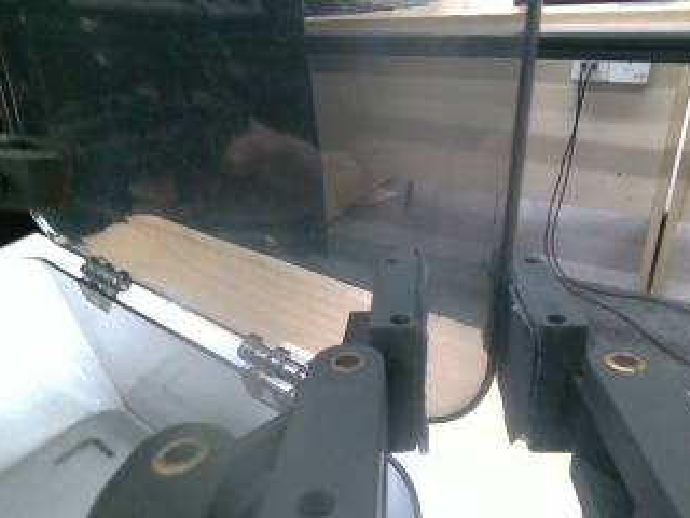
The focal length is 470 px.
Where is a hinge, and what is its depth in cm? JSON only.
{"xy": [102, 283], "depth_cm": 19.0}
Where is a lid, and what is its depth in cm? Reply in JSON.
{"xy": [290, 145], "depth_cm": 13.2}
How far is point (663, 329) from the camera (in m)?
1.207
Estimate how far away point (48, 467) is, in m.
0.227
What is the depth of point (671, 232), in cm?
121.2
